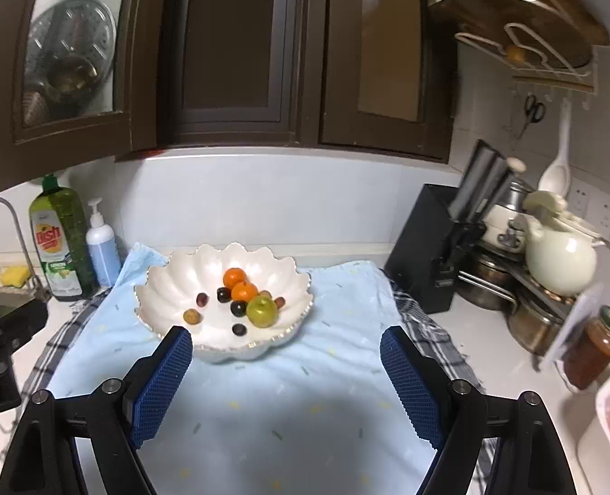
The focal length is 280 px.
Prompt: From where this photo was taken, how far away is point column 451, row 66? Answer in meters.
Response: About 0.530 meters.

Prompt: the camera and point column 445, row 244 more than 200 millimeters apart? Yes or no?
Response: Yes.

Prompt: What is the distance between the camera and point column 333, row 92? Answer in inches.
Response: About 20.5 inches.

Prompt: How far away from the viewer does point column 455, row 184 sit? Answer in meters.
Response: About 0.609 meters.

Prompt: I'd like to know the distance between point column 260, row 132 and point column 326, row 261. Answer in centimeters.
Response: About 32.9 centimeters.

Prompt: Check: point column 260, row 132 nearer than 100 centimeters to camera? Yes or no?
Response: Yes.

